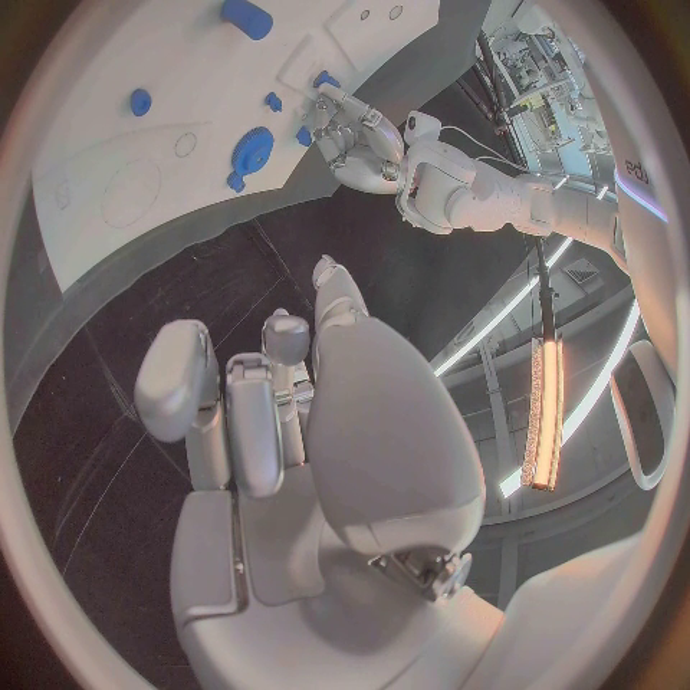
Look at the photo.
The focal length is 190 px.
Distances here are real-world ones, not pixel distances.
The Euclidean distance from point 318,173 to point 433,347 measures 1237 mm.
Along the camera's viewing axis, point 424,295 is 1176 mm out.
The range from the camera to point 171,250 is 219 mm.
The vector from point 171,250 to point 424,295 has a length of 1263 mm.
Point 291,158 appears at a camera distance of 292 mm.
